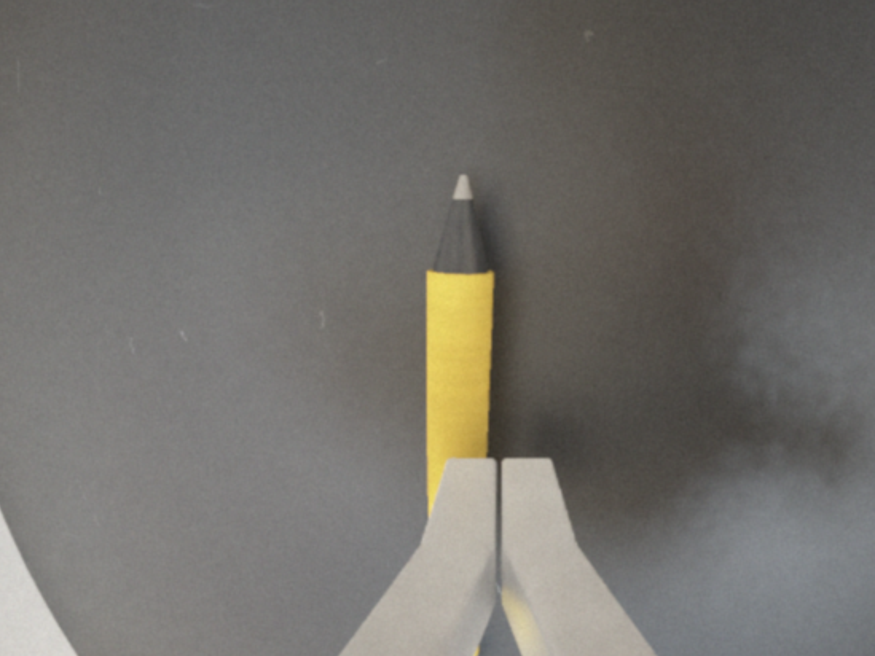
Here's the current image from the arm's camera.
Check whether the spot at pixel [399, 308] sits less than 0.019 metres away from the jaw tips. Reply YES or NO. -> NO
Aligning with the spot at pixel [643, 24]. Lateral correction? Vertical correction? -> 0.024 metres to the right; 0.081 metres up
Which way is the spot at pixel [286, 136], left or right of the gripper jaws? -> left
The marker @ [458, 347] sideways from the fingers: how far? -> 0.007 metres to the left
